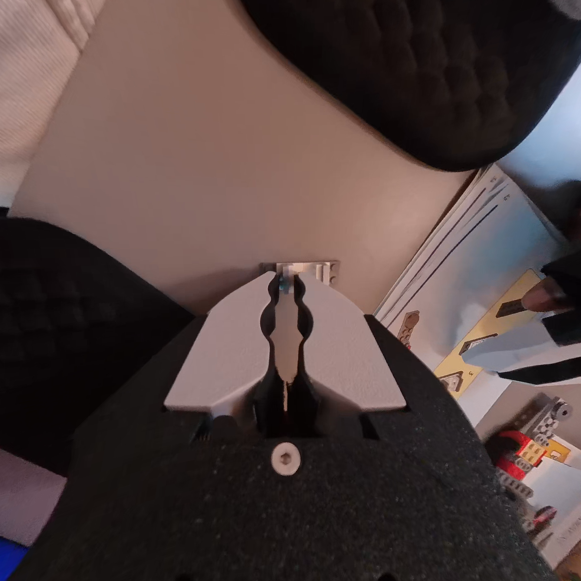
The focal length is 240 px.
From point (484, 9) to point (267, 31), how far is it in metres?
0.10

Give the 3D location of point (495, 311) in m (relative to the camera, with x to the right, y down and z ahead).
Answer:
(0.147, 0.015, 0.175)

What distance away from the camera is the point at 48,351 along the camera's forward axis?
5.02 inches

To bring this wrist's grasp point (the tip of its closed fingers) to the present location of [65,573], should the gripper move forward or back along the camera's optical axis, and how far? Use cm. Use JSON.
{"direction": "back", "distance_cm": 10.8}

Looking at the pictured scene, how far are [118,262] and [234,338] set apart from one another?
0.10 meters

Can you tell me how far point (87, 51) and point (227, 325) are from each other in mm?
146

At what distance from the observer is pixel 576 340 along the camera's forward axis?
0.375 feet

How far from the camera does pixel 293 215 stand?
144 millimetres

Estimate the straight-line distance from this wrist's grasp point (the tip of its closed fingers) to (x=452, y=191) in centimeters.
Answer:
11.5

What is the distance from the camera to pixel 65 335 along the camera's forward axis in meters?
0.13

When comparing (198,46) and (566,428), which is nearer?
(198,46)

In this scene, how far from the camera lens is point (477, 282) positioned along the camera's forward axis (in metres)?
0.17

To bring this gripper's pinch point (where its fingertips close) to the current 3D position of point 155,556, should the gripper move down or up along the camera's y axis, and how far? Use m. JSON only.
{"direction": "down", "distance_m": 0.050}

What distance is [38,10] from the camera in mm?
97

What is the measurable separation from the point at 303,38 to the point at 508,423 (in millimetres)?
301

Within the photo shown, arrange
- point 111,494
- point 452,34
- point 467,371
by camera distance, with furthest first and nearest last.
point 467,371 > point 452,34 > point 111,494

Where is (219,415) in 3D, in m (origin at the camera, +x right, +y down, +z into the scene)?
(-0.018, 0.032, 0.063)

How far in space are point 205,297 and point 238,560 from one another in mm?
126

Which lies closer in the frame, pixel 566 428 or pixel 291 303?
pixel 291 303

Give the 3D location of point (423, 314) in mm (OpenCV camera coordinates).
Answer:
(92, 17, 169)

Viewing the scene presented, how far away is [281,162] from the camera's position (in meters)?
0.14

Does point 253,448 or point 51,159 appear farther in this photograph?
point 51,159

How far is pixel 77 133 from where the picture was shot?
0.12m

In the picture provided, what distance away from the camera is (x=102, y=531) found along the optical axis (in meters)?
0.04

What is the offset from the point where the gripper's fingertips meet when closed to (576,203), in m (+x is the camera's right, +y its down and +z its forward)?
(0.190, -0.049, 0.016)

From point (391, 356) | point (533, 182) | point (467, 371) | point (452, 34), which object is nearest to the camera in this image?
point (391, 356)

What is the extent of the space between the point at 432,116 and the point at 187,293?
0.16 meters
